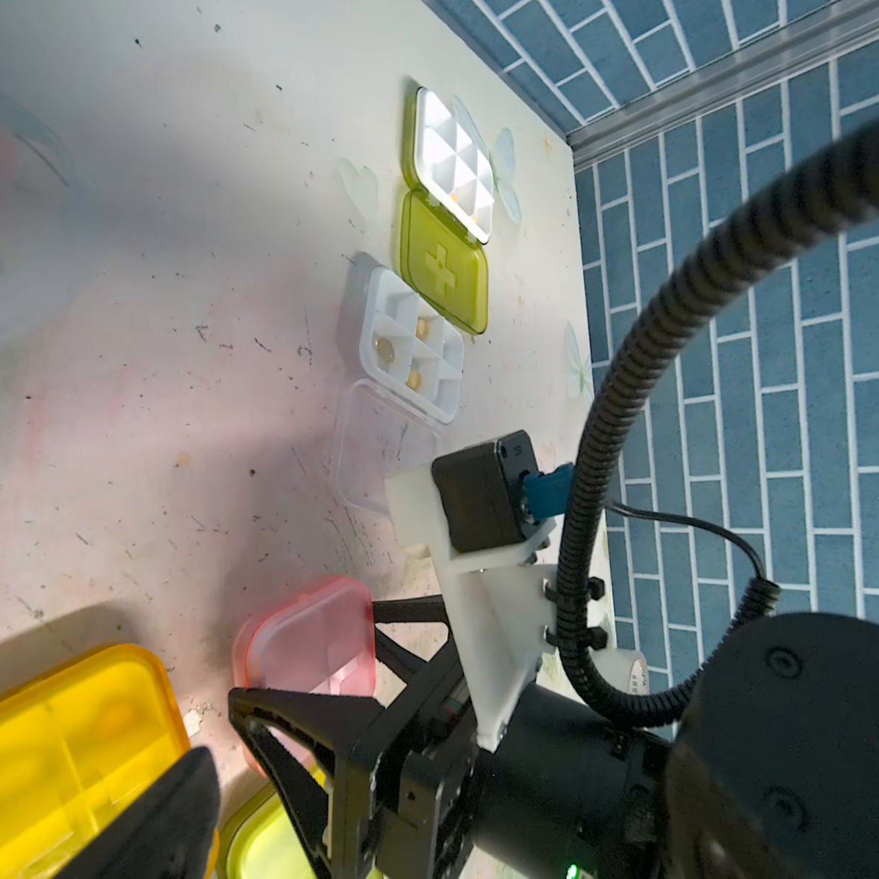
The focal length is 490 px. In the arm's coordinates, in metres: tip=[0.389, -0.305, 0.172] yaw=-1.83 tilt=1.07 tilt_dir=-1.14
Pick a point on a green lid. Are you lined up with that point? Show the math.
Green lid: at (442, 261)
Where the gripper would land if lowered straight down: (122, 653)
Gap right in the image ≈ 0.189 m
Gap up in the image ≈ 0.222 m
Image right, in the arm's axes = (cos(yaw), sin(yaw)) = (cos(-1.83), sin(-1.83)) = (-0.256, -0.967)
Image up, in the arm's axes = (-sin(yaw), cos(yaw)) = (0.967, -0.256)
Move = gap right × image right + gap up × image up = 0.189 × (-0.256, -0.967) + 0.222 × (0.967, -0.256) = (0.166, -0.240) m
New position = tip + move = (0.389, -0.305) + (0.166, -0.240) = (0.555, -0.545) m
Length of the move = √(0.166² + (-0.240)²) = 0.292 m
Lined up (within 0.02 m)? 0.292 ≥ 0.02, so no
